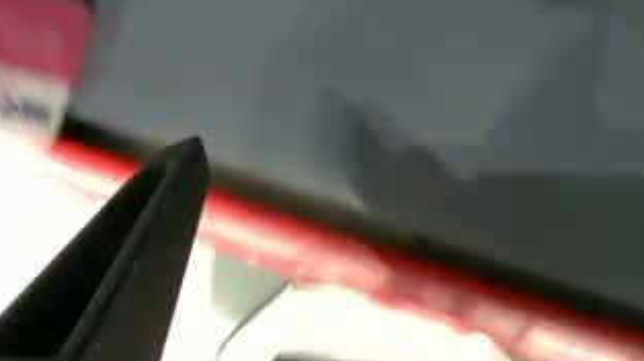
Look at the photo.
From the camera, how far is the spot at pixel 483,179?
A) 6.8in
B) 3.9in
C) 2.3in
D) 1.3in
A) 6.8in
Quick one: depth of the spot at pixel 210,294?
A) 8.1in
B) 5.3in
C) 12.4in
A) 8.1in
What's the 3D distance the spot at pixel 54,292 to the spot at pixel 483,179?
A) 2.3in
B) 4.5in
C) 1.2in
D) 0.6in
B) 4.5in
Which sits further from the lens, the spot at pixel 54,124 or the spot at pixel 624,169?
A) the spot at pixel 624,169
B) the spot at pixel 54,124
B) the spot at pixel 54,124
